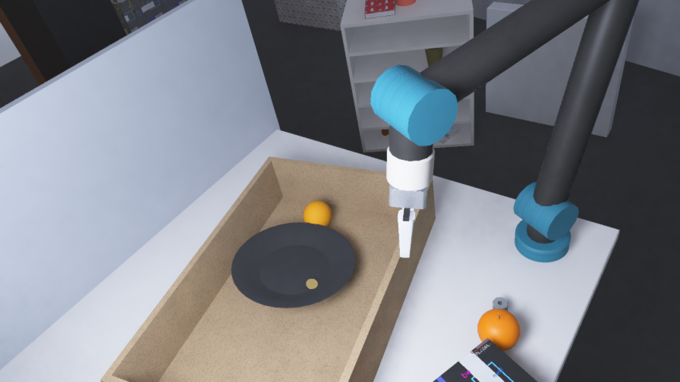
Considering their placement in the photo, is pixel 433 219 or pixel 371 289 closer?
pixel 371 289

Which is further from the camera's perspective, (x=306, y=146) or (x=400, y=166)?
(x=306, y=146)

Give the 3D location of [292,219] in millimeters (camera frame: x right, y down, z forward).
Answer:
(-113, 68, 1260)

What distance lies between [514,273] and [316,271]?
0.395 meters

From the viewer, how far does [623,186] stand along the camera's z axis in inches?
87.88

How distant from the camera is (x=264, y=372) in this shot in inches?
38.11

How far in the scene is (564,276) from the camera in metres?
1.015

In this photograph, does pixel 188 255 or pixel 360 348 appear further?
pixel 188 255

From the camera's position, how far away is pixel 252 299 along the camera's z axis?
3.283ft

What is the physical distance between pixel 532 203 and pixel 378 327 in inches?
14.82

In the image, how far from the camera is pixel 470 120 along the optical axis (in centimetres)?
250.9

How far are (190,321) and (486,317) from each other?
0.571m

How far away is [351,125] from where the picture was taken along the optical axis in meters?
2.912

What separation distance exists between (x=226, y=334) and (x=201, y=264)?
14.8 cm

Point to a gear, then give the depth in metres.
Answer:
[500, 303], 0.978 metres

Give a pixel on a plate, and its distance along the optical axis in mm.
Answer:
(291, 264), 1104 mm

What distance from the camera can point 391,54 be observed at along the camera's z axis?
8.389ft

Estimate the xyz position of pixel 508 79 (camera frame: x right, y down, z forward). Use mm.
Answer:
(825, -543, 2584)

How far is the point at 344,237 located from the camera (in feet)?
3.722
